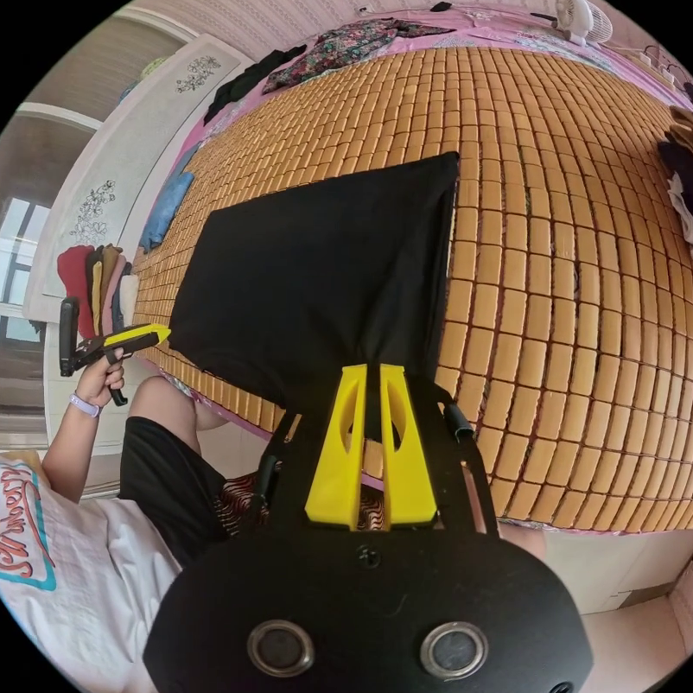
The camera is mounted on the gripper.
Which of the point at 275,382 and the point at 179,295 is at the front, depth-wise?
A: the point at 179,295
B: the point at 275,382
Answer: B
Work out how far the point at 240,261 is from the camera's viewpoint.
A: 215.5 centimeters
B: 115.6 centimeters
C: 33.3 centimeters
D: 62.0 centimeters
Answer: C
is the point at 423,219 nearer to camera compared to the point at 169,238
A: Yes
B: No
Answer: A
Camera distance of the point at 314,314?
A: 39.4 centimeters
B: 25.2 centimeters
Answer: B
